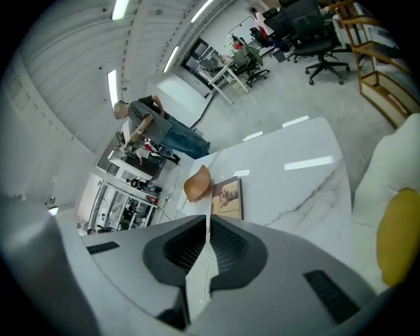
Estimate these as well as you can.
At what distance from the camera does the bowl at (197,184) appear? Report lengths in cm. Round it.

About 65 centimeters.

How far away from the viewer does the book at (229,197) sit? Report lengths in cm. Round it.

About 42 centimeters.

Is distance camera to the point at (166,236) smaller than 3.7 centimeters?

No.

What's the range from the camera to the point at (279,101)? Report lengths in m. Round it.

About 1.04 meters.

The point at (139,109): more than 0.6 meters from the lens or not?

Yes.

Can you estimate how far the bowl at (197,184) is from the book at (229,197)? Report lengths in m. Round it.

About 0.29 meters.

